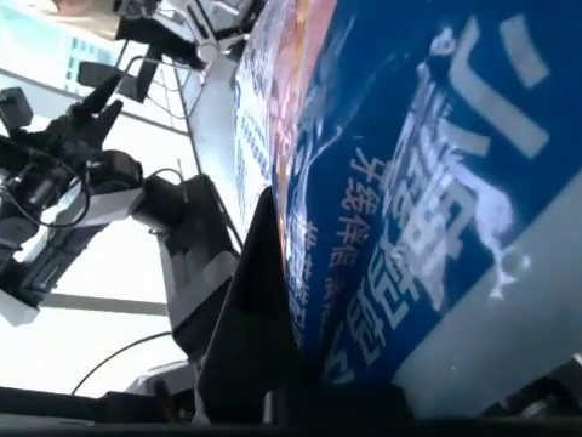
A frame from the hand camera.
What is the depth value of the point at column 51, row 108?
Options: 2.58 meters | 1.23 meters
2.58 meters
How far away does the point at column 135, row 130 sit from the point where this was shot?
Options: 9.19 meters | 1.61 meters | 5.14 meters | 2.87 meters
2.87 meters
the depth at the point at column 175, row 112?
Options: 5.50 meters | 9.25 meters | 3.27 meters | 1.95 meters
3.27 meters
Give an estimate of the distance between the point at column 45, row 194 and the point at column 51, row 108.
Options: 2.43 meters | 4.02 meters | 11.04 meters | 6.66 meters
2.43 meters
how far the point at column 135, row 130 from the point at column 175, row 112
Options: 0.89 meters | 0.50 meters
0.50 meters
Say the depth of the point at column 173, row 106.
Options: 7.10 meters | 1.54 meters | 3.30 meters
3.30 meters
